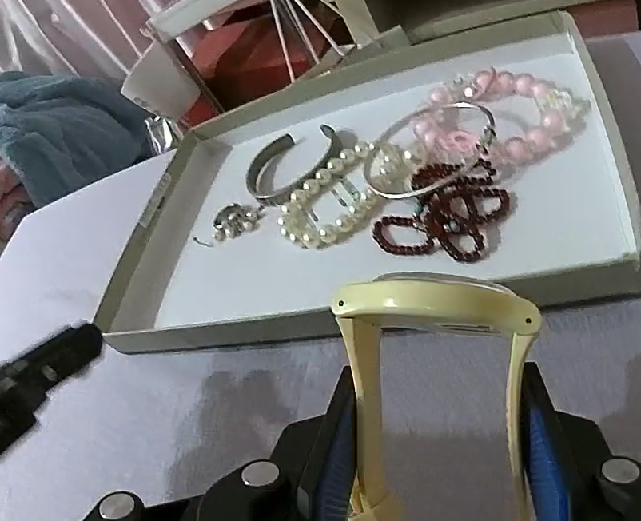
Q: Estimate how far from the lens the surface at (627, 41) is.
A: 0.240 m
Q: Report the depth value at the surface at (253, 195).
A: 0.314 m
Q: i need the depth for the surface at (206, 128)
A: 0.383 m
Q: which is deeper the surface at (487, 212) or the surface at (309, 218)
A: The surface at (309, 218)
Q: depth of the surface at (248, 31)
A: 0.745 m
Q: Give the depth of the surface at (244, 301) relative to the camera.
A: 0.265 m
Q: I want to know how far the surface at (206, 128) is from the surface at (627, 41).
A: 0.314 m
